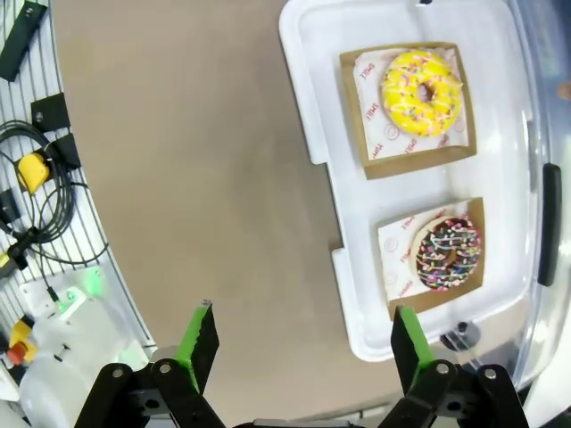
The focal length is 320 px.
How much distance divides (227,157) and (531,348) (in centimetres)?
64.1

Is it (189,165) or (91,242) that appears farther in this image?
(91,242)

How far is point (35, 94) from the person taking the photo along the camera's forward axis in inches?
15.81

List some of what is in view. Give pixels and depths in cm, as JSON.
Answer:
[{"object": "chocolate sprinkled donut", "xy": [447, 253], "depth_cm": 34.9}]

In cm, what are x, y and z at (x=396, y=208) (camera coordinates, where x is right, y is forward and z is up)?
(12.5, 36.6, 1.5)

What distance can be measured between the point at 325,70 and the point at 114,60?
0.231 metres

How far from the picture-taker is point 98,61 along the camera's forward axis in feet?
0.934

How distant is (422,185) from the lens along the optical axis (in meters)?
0.361

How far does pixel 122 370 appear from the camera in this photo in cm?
9.1

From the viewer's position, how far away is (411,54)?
0.945 feet

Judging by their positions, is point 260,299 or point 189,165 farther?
point 260,299

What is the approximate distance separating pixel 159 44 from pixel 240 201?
0.196 meters

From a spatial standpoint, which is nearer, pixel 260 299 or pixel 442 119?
pixel 442 119

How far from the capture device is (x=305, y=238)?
0.369m

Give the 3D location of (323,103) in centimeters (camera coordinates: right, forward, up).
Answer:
(3.5, 32.4, 12.3)

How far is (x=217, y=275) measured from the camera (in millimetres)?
373

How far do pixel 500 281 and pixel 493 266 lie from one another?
0.035m

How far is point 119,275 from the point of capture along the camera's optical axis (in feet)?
1.689
